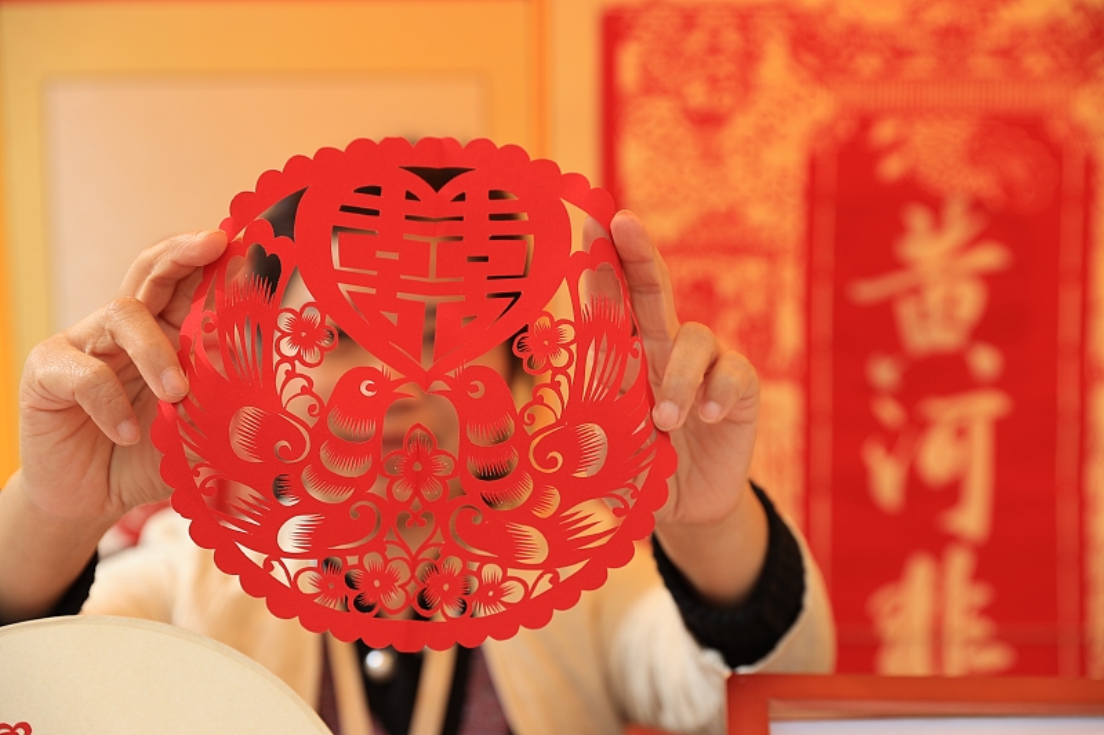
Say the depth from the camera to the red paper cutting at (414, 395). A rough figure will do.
64 cm
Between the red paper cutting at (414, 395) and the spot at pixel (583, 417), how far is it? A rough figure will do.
9 cm
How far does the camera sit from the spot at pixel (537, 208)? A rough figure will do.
61 cm
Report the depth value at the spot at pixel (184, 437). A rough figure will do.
61 cm
